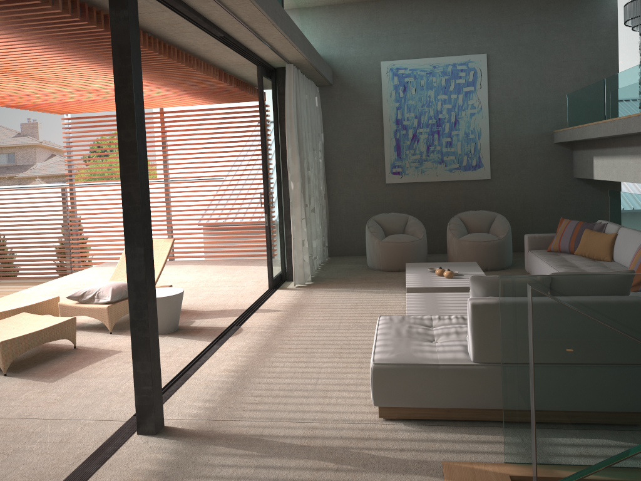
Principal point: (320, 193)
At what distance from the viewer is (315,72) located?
8087 mm

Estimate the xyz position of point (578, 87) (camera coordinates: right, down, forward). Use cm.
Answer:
(415, -171, 888)

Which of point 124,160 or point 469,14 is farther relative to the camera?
point 469,14

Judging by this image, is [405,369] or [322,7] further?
[322,7]

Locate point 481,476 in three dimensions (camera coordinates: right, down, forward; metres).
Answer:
(0.80, 1.41, 2.75)

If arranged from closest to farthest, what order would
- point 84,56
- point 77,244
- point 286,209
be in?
point 84,56
point 286,209
point 77,244

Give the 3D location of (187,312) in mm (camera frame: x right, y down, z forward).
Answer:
(-1527, 1356, 6352)

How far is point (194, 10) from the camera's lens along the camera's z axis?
469 cm

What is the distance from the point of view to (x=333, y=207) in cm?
959

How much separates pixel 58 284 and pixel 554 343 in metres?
7.66

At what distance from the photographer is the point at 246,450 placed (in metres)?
3.12

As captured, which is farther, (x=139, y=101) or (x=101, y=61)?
(x=101, y=61)

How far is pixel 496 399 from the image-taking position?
3.25 meters

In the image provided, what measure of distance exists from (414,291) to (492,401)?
104 inches

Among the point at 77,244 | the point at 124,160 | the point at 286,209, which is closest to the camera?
the point at 124,160

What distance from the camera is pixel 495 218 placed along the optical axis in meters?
8.31

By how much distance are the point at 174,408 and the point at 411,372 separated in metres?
1.63

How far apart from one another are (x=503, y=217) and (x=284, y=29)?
177 inches

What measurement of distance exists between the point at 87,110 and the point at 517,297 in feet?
29.4

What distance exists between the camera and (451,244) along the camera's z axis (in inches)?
316

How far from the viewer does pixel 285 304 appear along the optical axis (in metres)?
6.43

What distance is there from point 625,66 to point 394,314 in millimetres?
6125

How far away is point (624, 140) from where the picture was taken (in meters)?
6.85
